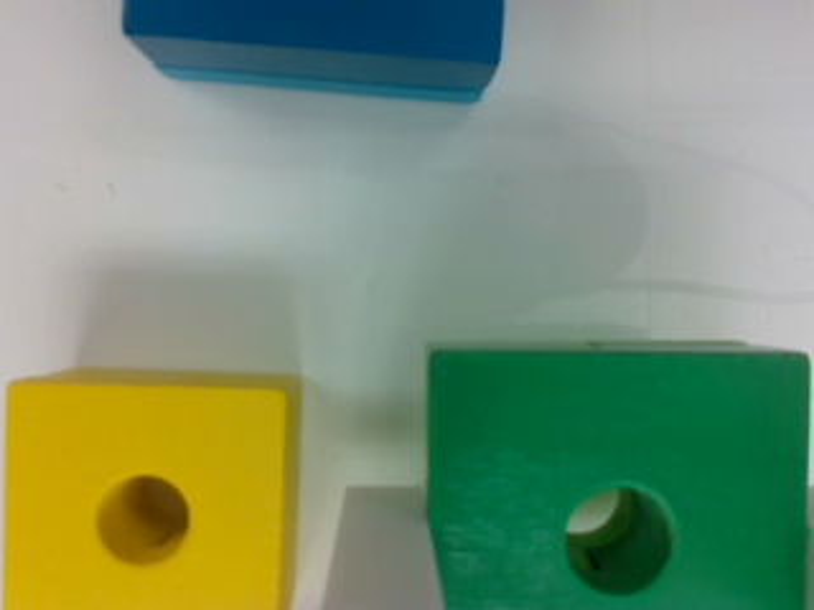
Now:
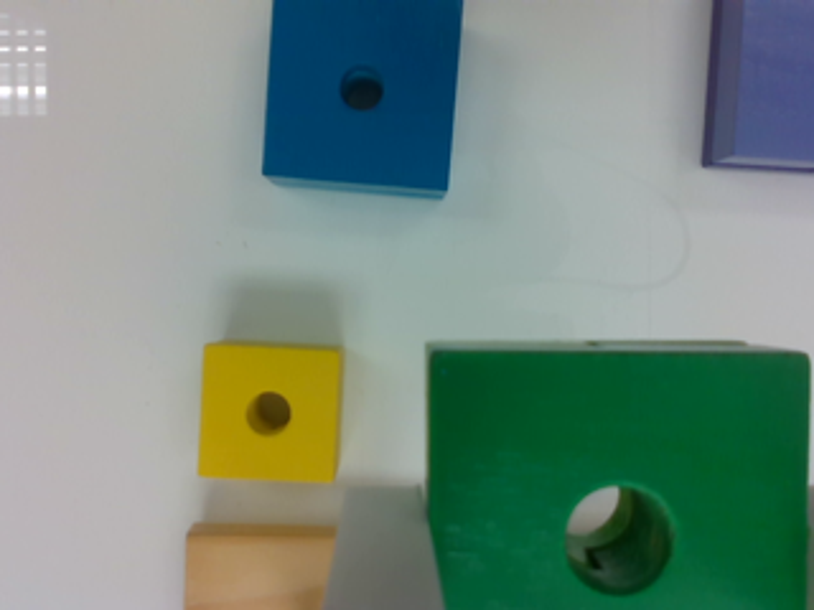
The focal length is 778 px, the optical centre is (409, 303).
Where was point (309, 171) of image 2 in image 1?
[216, 24]
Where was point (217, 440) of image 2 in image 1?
[39, 577]
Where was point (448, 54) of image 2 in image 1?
out of view
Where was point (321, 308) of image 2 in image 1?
[257, 304]
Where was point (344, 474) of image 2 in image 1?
[302, 604]
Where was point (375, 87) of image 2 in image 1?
out of view
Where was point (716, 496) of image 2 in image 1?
moved
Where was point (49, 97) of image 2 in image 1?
out of view
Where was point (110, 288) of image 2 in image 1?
out of view
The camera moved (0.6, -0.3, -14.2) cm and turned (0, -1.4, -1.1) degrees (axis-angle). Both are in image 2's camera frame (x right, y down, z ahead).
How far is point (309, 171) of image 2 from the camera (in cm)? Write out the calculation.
Match in image 1: (216, 24)
Lens distortion: small
With the camera's turn undone = (216, 24) rotated by (0, 1.4, 1.1) degrees = (241, 22)
Disparity in y = 22 - 171 = -149 px
Pixels from centre = 22 - 303 = -281 px
Depth = (focal length * move down - pixels from centre * move ahead) / disparity = (778 * (-0.3) - (-281) * (-14.2)) / (-149) = (-233.4 - 3990.2) / (-149) = -4223.6 / (-149) = 28.3 cm
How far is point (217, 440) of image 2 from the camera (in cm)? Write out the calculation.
Match in image 1: (39, 577)
Lens distortion: small
With the camera's turn undone = (39, 577) rotated by (0, 1.4, 1.1) degrees = (57, 567)
Disparity in x = 57 - 217 = -160 px
Pixels from centre = 57 - 409 = -352 px
Depth = (focal length * move right - pixels from centre * move ahead) / disparity = (778 * 0.6 - (-352) * (-14.2)) / (-160) = (466.8 - 4998.4) / (-160) = -4531.6 / (-160) = 28.3 cm
